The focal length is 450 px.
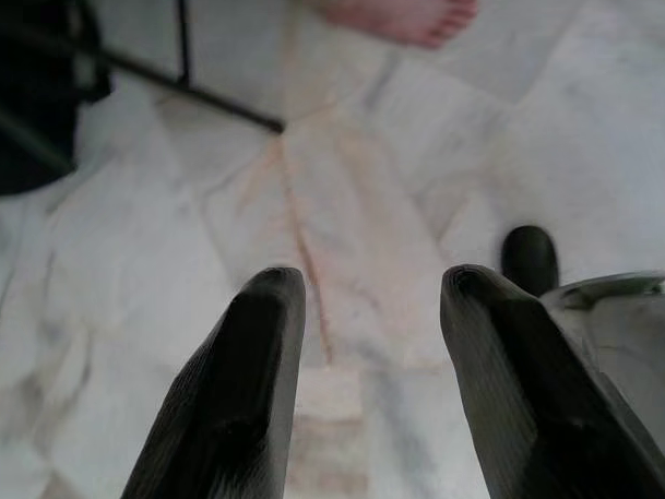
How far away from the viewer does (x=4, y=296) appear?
88.8cm

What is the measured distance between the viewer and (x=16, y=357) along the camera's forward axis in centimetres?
87.1

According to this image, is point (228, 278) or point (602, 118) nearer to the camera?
point (602, 118)

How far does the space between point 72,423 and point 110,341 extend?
0.578 ft

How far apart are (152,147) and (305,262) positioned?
15.16 inches

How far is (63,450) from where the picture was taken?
32.73 inches

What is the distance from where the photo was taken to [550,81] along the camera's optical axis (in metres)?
0.594

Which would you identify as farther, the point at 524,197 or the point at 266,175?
the point at 266,175

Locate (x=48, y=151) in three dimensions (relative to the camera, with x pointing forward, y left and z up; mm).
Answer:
(768, 493, 171)

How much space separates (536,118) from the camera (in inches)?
23.51

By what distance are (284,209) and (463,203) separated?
0.273 meters

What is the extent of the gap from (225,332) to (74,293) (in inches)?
35.81

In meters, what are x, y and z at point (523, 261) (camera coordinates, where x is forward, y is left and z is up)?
(0.569, -0.250, -0.016)

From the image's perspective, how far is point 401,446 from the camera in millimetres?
620

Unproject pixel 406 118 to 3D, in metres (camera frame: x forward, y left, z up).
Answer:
(0.647, -0.109, 0.193)

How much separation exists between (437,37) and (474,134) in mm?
154

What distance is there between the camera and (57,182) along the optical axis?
0.875 metres

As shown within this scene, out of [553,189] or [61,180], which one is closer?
[553,189]

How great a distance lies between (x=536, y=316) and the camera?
70 millimetres

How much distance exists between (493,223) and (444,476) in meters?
0.356

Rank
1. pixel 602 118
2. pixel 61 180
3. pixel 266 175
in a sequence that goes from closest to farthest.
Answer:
pixel 602 118 < pixel 266 175 < pixel 61 180

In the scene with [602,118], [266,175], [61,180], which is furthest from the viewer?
[61,180]

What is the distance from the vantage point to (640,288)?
240 mm
